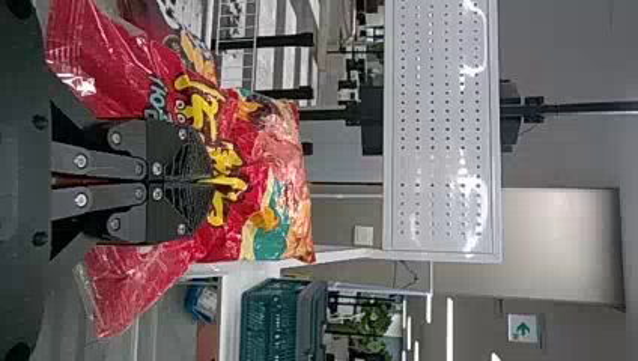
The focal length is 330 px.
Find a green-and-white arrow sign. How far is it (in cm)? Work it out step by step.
Pixel: (524, 330)
Endpoints: (509, 328), (537, 328)
Size in pixels = 537 − 509 = 28 px
Real size ≈ 23.2 cm
Distance from the camera = focal length × real size / size in pixels = 330 × 23.2 / 28 = 273.4 cm
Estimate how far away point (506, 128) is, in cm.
145.9
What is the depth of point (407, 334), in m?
3.016
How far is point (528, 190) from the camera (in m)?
2.046
